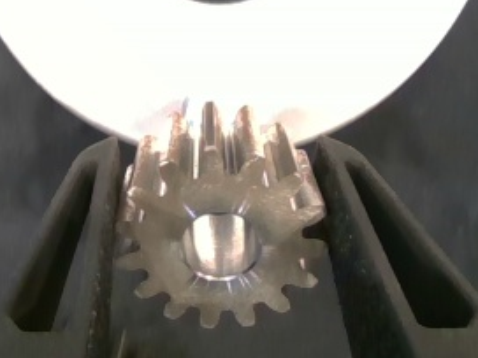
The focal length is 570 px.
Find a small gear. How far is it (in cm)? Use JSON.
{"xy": [222, 200], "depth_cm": 10.3}
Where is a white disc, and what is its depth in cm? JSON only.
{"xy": [304, 51], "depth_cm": 15.5}
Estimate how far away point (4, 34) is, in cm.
16.1
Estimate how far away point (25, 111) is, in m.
0.18
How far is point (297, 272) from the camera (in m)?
0.11
